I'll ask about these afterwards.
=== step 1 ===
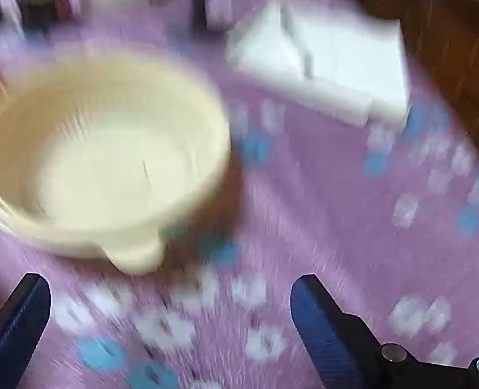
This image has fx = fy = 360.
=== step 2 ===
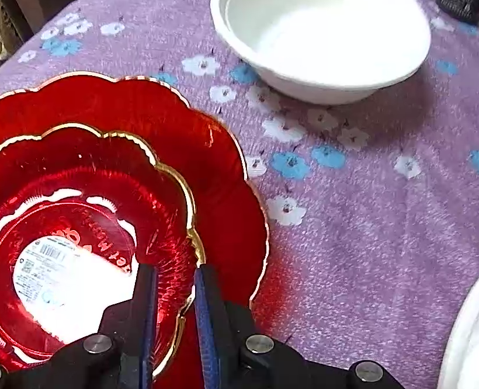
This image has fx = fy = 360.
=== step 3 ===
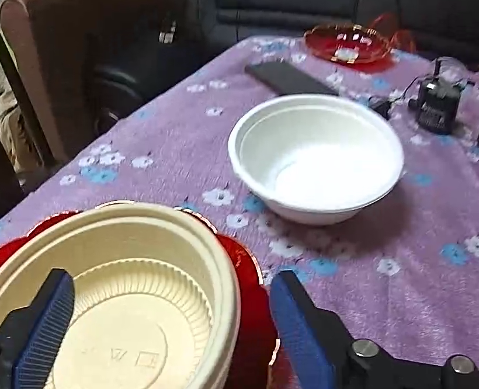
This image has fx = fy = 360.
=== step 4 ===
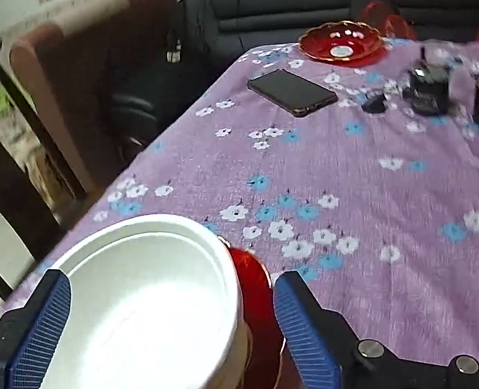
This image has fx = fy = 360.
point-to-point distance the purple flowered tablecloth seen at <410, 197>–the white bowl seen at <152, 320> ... 26.6cm
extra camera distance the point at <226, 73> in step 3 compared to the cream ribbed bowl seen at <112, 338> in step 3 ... 36.1cm
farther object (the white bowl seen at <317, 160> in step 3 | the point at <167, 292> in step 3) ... the white bowl seen at <317, 160> in step 3
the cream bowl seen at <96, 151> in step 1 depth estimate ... 22.5cm
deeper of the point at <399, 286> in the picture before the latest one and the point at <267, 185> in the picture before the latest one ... the point at <267, 185> in the picture before the latest one
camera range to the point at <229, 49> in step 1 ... 31.4cm
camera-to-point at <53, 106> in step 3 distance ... 121.5cm
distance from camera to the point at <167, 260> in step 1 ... 18.8cm
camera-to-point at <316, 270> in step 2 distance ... 17.8cm
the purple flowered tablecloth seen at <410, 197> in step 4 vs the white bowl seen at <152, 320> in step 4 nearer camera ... the white bowl
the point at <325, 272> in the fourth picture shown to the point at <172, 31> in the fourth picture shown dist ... 164.0cm
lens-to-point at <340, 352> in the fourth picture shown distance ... 8.4cm
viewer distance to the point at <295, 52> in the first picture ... 34.3cm
